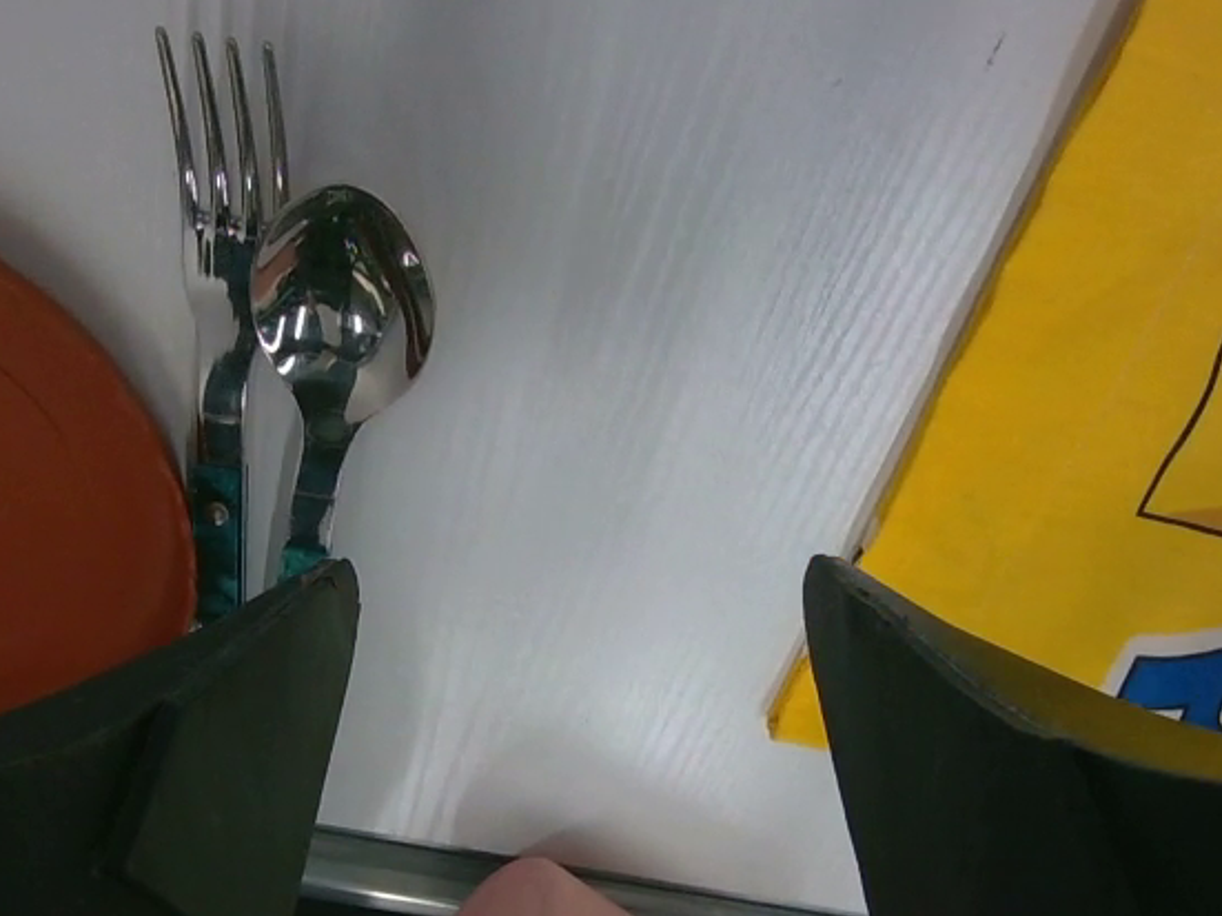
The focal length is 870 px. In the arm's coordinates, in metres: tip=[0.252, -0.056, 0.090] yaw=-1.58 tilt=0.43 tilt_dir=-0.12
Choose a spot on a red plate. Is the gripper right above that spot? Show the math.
Red plate: at (21, 533)
Going straight down, the gripper lands at: (564, 409)
Error right in the image: about -0.149 m
Error up in the image: about -0.033 m
Image right, in the arm's axes = (cos(yaw), sin(yaw)) = (cos(-1.58), sin(-1.58)) = (-0.009, -1.000)
Image up, in the arm's axes = (-sin(yaw), cos(yaw)) = (1.000, -0.009)
Move = error right * image right + error up * image up = -0.149 * (-0.009, -1.000) + (-0.033) * (1.000, -0.009) = (-0.032, 0.149) m
Target = tip + move = (0.252, -0.056) + (-0.032, 0.149) = (0.220, 0.093) m
Distance to move = sqrt((-0.032)^2 + 0.149^2) = 0.152 m
Lined up (within 0.02 m)? 0.152 >= 0.02, so no
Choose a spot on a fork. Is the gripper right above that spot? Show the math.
Fork: at (218, 225)
Going straight down, the gripper lands at: (564, 409)
Error right in the image: about -0.078 m
Error up in the image: about 0.048 m
Image right, in the arm's axes = (cos(yaw), sin(yaw)) = (cos(-1.58), sin(-1.58)) = (-0.009, -1.000)
Image up, in the arm's axes = (-sin(yaw), cos(yaw)) = (1.000, -0.009)
Move = error right * image right + error up * image up = -0.078 * (-0.009, -1.000) + 0.048 * (1.000, -0.009) = (0.049, 0.078) m
Target = tip + move = (0.252, -0.056) + (0.049, 0.078) = (0.301, 0.022) m
Distance to move = sqrt(0.049^2 + 0.078^2) = 0.092 m
Lined up (within 0.02 m)? 0.092 >= 0.02, so no
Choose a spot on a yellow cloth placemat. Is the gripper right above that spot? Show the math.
Yellow cloth placemat: at (1076, 513)
Going straight down, the gripper lands at: (564, 409)
Error right in the image: about 0.140 m
Error up in the image: about -0.033 m
Image right, in the arm's axes = (cos(yaw), sin(yaw)) = (cos(-1.58), sin(-1.58)) = (-0.009, -1.000)
Image up, in the arm's axes = (-sin(yaw), cos(yaw)) = (1.000, -0.009)
Move = error right * image right + error up * image up = 0.140 * (-0.009, -1.000) + (-0.033) * (1.000, -0.009) = (-0.034, -0.140) m
Target = tip + move = (0.252, -0.056) + (-0.034, -0.140) = (0.218, -0.196) m
Distance to move = sqrt((-0.034)^2 + (-0.140)^2) = 0.144 m
Lined up (within 0.02 m)? 0.144 >= 0.02, so no
